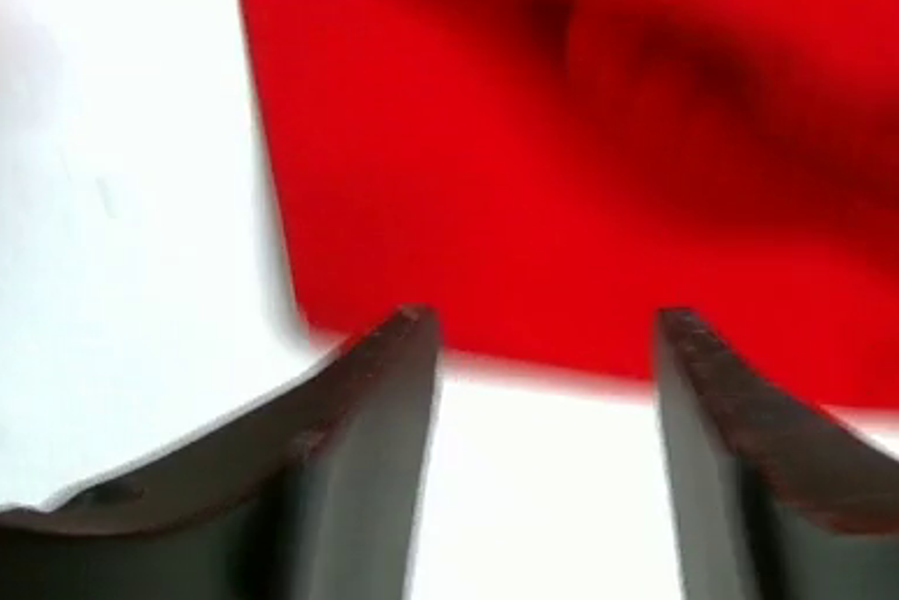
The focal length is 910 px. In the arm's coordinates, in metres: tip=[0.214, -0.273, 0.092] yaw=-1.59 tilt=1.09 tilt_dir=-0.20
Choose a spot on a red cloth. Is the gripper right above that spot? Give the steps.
Red cloth: pixel (644, 45)
Spot straight below the gripper: (451, 341)
Error right in the picture ≈ 0.050 m
Error up in the picture ≈ 0.080 m
Picture right, in the arm's axes = (cos(yaw), sin(yaw)) = (cos(-1.59), sin(-1.59)) = (-0.019, -1.000)
Picture up, in the arm's axes = (-sin(yaw), cos(yaw)) = (1.000, -0.019)
Move = error right · picture right + error up · picture up = 0.050 · (-0.019, -1.000) + 0.080 · (1.000, -0.019) = (0.079, -0.052) m
Goal = tip + move = (0.214, -0.273) + (0.079, -0.052) = (0.293, -0.325) m
Length of the move = √(0.079² + (-0.052)²) = 0.095 m
Lined up (within 0.02 m)? 0.095 ≥ 0.02, so no
